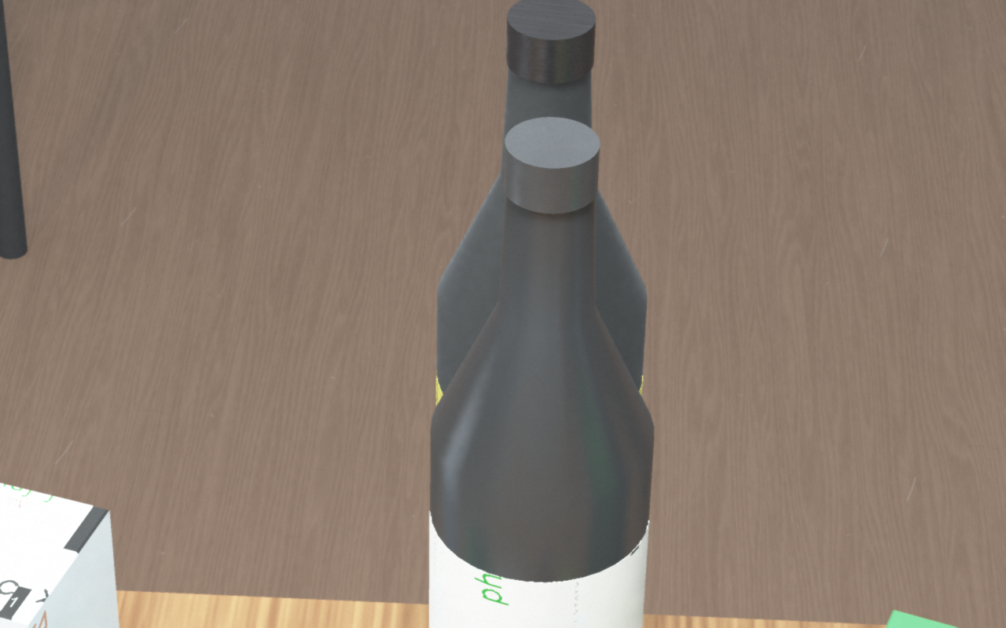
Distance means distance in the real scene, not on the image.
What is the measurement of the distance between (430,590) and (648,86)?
1894mm

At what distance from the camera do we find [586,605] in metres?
0.953

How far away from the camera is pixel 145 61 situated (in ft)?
9.407

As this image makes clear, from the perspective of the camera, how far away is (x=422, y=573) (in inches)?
88.17

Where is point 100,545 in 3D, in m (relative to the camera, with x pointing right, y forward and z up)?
(-0.144, 1.006, -0.083)

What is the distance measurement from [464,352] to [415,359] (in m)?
1.471

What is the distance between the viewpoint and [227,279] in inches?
100.83

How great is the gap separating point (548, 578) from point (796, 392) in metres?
1.518

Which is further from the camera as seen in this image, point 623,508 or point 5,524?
point 5,524

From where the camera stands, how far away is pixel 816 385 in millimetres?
2449

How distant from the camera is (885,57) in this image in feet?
9.519

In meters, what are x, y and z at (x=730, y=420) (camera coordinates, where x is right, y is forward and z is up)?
(0.195, 2.407, -0.091)

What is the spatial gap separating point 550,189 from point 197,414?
1553 millimetres

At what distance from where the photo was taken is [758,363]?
8.115 ft

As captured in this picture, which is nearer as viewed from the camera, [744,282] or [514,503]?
[514,503]

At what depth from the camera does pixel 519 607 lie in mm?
950
